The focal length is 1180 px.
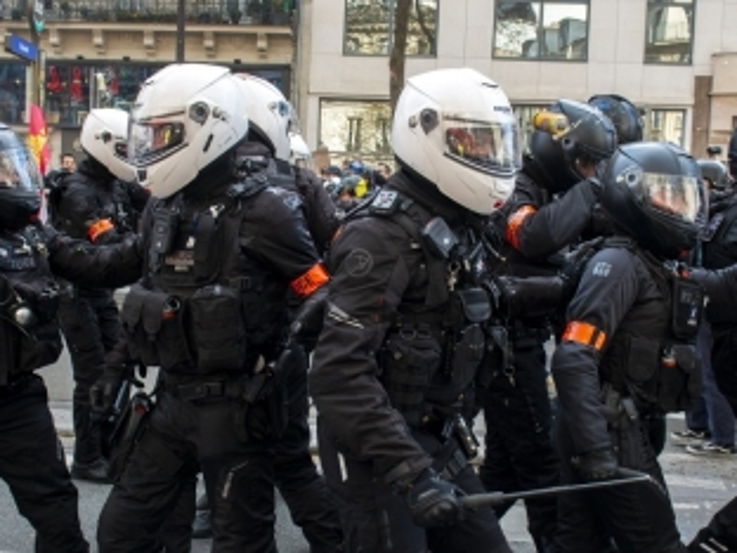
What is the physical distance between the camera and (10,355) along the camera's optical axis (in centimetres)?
416

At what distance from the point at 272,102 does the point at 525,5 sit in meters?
24.0

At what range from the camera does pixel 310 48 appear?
95.2 feet

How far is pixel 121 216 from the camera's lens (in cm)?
674

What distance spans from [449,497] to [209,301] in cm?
105

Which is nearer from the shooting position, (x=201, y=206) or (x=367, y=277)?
(x=367, y=277)

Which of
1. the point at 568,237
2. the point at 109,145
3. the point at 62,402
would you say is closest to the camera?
the point at 568,237

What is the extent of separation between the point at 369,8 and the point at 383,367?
86.3 feet

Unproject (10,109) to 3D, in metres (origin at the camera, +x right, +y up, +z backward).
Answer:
(-9.27, 4.31, -30.62)

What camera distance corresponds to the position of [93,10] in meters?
30.1

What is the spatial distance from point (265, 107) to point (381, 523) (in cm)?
266

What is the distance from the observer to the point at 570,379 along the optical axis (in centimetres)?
372

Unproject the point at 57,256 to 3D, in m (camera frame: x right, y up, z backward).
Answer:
(-1.17, 0.08, -4.45)

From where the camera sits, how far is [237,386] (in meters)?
3.74

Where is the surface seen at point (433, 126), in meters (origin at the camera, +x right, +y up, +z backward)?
(0.19, 0.44, -3.51)

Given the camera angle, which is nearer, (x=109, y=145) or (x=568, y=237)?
(x=568, y=237)

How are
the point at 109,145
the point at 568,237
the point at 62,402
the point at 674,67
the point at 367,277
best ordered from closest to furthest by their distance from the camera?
the point at 367,277, the point at 568,237, the point at 109,145, the point at 62,402, the point at 674,67

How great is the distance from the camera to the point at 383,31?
28.8 metres

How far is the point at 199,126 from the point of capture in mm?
3842

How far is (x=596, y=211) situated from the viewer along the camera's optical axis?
15.9ft

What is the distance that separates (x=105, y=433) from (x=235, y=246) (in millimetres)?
967

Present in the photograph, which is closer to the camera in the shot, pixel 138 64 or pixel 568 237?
pixel 568 237

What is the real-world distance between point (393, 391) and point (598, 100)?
10.3 ft
